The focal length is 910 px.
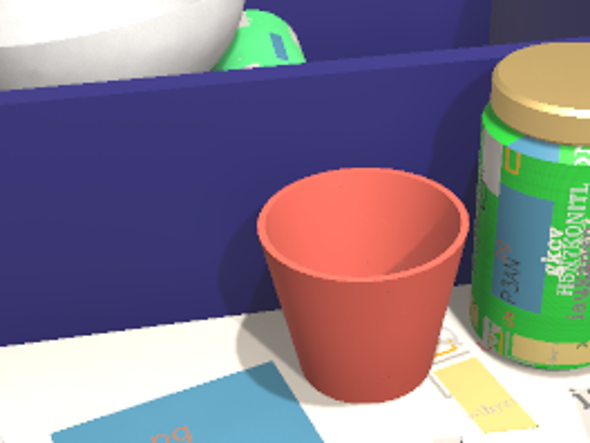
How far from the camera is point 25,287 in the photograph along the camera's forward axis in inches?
16.71

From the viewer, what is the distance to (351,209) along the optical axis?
416mm

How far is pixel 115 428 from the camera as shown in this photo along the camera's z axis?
1.275 ft

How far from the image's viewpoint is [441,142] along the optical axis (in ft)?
1.35

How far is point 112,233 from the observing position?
1.364 feet

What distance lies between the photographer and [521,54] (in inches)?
14.80

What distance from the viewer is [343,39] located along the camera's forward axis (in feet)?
2.25

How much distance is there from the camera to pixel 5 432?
39.1 centimetres
